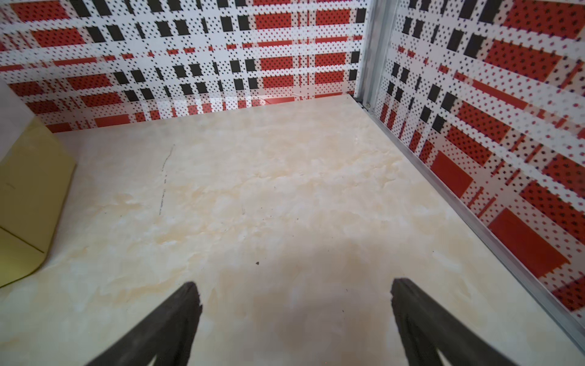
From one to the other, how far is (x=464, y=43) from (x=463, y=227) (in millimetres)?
229

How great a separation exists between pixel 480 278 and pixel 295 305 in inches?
6.71

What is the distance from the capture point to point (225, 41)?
39.6 centimetres

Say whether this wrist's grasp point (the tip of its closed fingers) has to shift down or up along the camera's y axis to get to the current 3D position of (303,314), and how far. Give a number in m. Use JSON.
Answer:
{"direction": "down", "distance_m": 0.056}

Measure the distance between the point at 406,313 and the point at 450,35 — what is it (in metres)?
0.360

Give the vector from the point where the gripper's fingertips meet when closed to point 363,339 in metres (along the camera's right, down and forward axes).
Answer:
(0.053, 0.066, 0.065)

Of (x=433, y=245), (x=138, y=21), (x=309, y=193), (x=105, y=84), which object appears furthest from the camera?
(x=105, y=84)

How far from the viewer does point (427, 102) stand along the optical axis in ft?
1.138

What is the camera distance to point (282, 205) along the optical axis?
0.256 metres

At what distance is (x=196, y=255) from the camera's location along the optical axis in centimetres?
21.3

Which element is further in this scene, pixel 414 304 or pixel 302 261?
pixel 302 261

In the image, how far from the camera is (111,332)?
0.555 feet

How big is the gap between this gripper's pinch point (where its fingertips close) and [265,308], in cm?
10.2

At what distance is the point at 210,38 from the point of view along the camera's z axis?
0.388 metres

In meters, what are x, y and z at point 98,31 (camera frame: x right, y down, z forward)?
(-0.336, -0.237, 0.350)

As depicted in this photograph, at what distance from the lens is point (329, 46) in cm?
42.9

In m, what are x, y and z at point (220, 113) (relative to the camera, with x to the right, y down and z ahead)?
(-0.155, -0.129, 0.429)

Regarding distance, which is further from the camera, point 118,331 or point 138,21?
point 138,21

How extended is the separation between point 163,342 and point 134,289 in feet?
0.523

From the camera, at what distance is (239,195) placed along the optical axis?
0.884 ft

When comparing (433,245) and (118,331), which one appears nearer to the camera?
(118,331)

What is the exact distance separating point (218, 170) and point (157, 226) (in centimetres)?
10.4

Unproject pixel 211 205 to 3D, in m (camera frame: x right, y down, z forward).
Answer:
(-0.105, 0.030, 0.259)

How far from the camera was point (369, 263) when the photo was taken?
20.1 centimetres

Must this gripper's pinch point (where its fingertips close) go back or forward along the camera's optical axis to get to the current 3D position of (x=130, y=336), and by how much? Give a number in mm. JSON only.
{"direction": "back", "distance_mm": 30}

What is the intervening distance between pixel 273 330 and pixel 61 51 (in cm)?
53.7

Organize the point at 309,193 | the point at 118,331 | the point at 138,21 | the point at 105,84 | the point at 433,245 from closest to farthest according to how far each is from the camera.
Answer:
the point at 118,331
the point at 433,245
the point at 309,193
the point at 138,21
the point at 105,84
